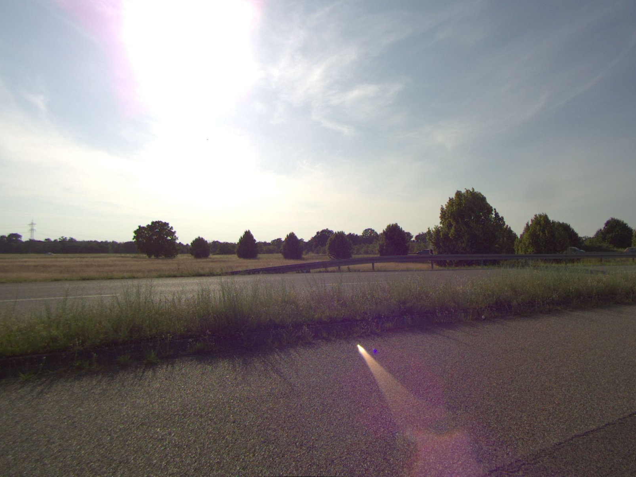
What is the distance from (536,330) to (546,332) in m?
0.15

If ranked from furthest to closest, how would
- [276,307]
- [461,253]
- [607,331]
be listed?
[461,253] → [607,331] → [276,307]

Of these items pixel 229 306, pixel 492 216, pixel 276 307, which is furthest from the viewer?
pixel 492 216

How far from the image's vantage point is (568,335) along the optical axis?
6.40 meters

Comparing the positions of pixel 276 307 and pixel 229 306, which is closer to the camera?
pixel 229 306

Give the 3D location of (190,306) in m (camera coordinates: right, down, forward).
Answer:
(-1.91, 0.98, 5.84)

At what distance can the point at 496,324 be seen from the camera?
22.8 ft

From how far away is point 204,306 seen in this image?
577 cm

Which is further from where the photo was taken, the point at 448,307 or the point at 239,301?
the point at 448,307

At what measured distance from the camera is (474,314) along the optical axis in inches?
304

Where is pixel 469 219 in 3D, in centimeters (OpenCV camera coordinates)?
(1055, -130, 2762)

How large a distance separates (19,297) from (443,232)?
25.8 m

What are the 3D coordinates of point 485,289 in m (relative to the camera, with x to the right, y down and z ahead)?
(3.70, 1.08, 8.73)

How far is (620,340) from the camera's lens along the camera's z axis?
6.15 metres

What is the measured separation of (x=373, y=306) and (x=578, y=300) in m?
5.77

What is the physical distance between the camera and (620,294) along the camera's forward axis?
10.6 metres

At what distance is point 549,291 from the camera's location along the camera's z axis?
9.57 meters

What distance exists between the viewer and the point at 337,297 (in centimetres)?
730

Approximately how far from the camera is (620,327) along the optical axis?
7067 mm

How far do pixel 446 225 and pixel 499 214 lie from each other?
3.79 meters

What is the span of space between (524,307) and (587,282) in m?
3.70

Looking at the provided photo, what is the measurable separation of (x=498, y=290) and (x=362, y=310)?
148 inches

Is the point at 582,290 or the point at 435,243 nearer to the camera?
the point at 582,290
